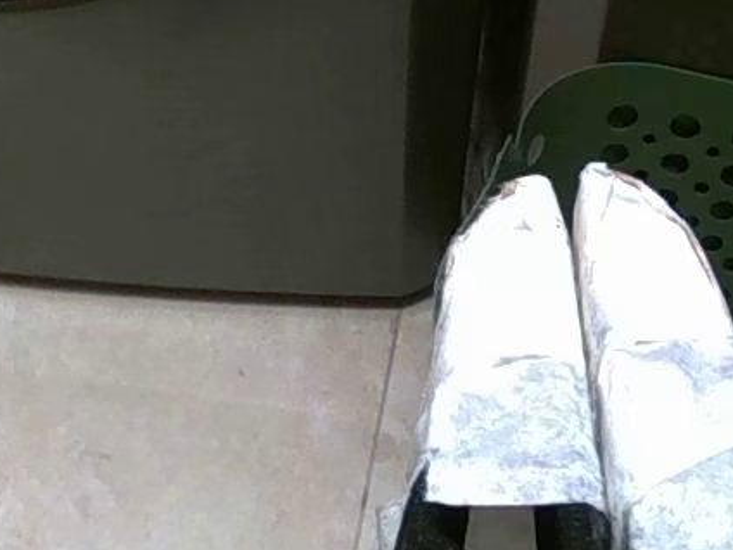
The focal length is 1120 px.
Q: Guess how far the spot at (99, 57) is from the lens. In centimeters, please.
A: Roughly 74.7 cm from the viewpoint.
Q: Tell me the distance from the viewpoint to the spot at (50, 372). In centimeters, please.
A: The spot at (50, 372) sits about 90.3 cm away.
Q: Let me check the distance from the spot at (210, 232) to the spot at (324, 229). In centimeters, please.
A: Just about 8.8 cm.
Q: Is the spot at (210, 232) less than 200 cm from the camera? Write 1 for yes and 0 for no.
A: 1
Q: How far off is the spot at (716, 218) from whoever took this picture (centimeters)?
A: 72.7 cm from the camera.
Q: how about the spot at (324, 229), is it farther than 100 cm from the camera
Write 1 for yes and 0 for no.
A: 0
